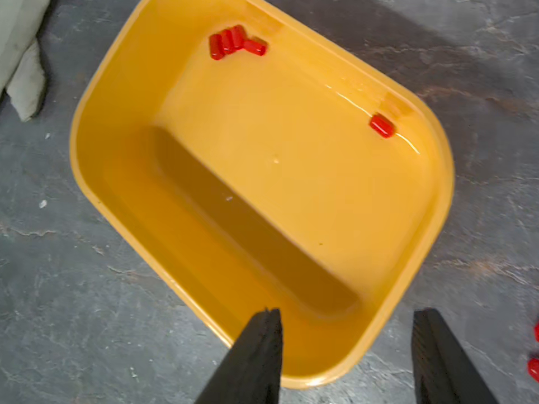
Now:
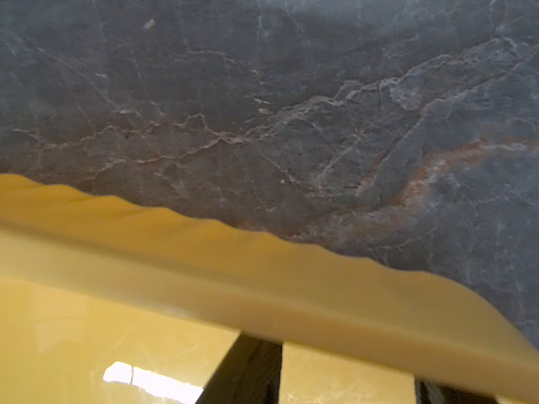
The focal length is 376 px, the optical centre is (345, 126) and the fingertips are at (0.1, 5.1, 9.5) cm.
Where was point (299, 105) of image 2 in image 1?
[381, 47]
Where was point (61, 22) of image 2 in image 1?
out of view
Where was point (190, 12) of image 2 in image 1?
out of view
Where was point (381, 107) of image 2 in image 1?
[414, 59]
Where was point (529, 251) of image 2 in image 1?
[458, 140]
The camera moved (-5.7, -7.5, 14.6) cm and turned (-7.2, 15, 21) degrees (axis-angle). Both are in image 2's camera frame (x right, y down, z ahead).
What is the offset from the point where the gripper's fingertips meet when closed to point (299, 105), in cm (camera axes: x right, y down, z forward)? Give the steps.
Match in image 1: (381, 47)
Lens distortion: small, but non-square pixels can throw off triangulation
Depth by eye ≈ 12.0 cm
Right of the camera = (x - centre x) · depth / focal length = (299 - 345) · 12.0 / 376 = -1.5 cm
Down from the camera = (y - centre y) · depth / focal length = (105 - 126) · 12.0 / 376 = -0.7 cm
Offset = (right, down, depth) - fingertips = (-1.5, -0.7, 12.0) - (0.1, 5.1, 9.5) = (-1.6, -5.8, 2.5) cm
Between the fingers? no
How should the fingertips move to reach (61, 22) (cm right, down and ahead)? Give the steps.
Match in image 1: out of view, so can't triangulate
Depth by eye ≈ 12.3 cm
Right of the camera ≈ -9.3 cm
Down from the camera ≈ -3.2 cm
Offset = (right, down, depth) - fingertips = (-9.3, -3.2, 12.3) - (0.1, 5.1, 9.5) = (-9.4, -8.3, 2.8) cm
Between the fingers? no
